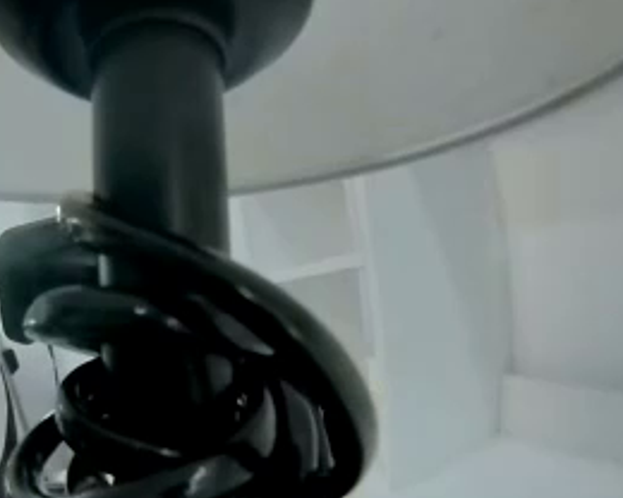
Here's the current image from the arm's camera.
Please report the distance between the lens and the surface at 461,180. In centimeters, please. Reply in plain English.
From where the picture was taken, the surface at 461,180 is about 45.7 centimeters away.
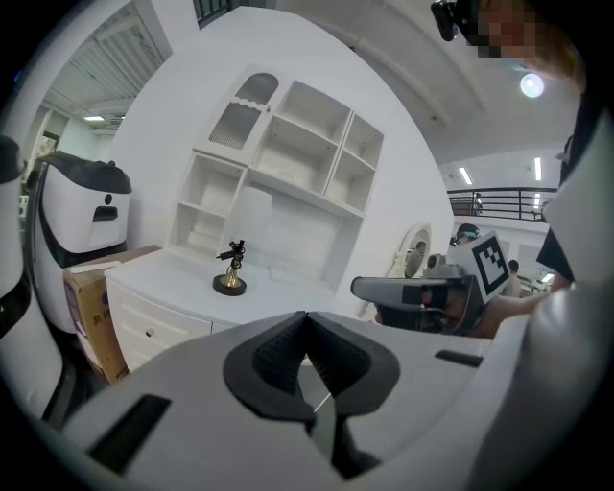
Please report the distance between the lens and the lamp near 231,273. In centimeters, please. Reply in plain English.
From where the picture was taken, the lamp near 231,273 is about 49.5 centimeters away.
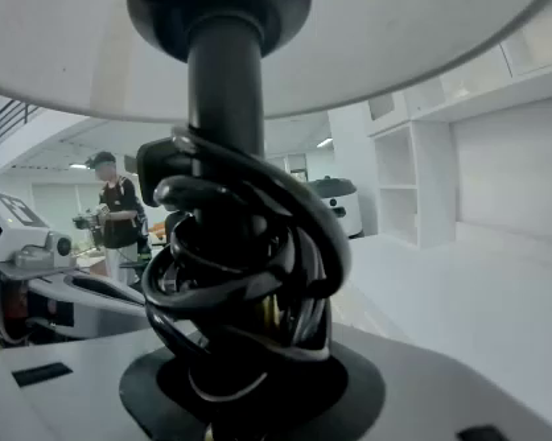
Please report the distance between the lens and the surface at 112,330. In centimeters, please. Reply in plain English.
From where the picture was taken, the surface at 112,330 is about 10.7 centimeters away.
